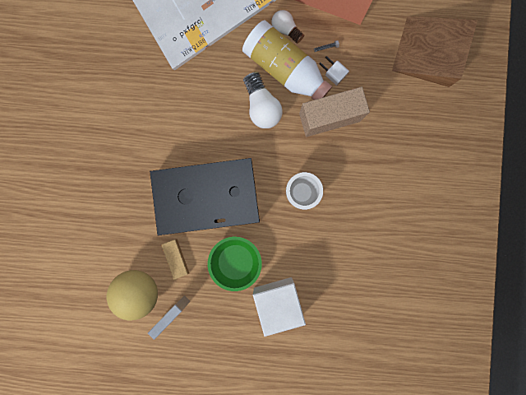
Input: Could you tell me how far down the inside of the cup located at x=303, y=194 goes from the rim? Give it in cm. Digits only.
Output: 4
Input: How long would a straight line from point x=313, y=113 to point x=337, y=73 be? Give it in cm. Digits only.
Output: 9
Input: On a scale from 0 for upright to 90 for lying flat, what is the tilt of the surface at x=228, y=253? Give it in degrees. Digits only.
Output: 89
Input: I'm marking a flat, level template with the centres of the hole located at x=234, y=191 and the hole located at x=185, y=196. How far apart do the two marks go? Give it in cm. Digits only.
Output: 7
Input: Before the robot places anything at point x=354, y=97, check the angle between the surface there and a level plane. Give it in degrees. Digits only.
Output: 0
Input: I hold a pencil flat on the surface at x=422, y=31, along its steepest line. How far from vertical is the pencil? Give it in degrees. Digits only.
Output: 66
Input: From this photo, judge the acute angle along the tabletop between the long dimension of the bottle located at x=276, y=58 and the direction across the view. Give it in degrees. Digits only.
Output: 40
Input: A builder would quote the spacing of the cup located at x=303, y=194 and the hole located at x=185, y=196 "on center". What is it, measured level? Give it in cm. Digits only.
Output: 16
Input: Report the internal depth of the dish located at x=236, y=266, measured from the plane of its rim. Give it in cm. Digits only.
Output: 2
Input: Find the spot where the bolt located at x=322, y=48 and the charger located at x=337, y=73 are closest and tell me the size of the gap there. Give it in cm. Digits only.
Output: 1
